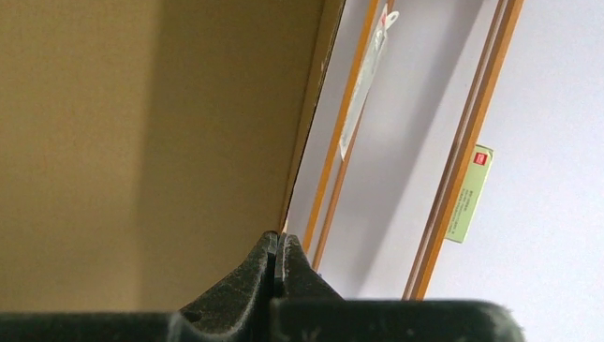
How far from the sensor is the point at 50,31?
186mm

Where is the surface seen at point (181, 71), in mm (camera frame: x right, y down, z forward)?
(-59, -49, 201)

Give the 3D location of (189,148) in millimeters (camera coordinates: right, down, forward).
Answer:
(-56, -11, 204)

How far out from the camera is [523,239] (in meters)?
0.556

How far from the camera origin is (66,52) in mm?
190

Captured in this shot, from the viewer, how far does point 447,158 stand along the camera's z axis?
22.62 inches

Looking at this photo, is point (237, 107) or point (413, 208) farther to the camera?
point (413, 208)

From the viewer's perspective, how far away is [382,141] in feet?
1.903

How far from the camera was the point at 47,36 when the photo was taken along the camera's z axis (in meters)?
0.186

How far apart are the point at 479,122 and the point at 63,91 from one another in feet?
1.269

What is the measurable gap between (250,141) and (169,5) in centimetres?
7.5

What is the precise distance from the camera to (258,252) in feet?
0.382

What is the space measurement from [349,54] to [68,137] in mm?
327

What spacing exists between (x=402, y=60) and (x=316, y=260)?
11.80 inches

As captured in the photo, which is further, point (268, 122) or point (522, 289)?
point (522, 289)

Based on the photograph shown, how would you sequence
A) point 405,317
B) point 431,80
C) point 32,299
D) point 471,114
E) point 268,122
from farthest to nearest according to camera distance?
point 431,80 → point 471,114 → point 32,299 → point 268,122 → point 405,317

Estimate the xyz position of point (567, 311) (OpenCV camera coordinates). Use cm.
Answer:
(37.8, 20.0, 56.9)

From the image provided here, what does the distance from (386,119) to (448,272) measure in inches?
9.13

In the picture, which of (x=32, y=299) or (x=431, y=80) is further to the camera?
(x=431, y=80)

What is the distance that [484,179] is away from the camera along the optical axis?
0.460 metres

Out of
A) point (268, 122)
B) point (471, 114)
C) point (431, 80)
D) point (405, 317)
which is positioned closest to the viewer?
point (405, 317)

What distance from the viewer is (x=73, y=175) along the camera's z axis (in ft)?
0.674

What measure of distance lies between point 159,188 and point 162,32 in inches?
3.03
